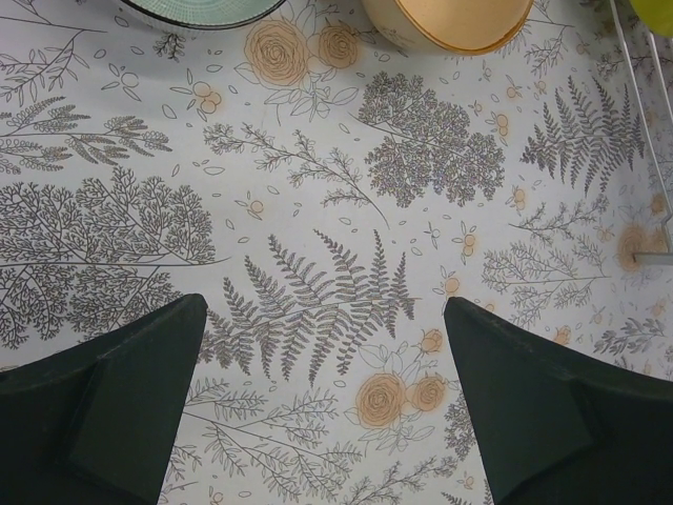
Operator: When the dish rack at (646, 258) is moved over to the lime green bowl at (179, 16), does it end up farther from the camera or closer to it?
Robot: Closer
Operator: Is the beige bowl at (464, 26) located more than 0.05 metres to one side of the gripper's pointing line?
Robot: Yes
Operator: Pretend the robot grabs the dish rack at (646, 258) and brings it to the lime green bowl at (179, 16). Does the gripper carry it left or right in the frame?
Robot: Left
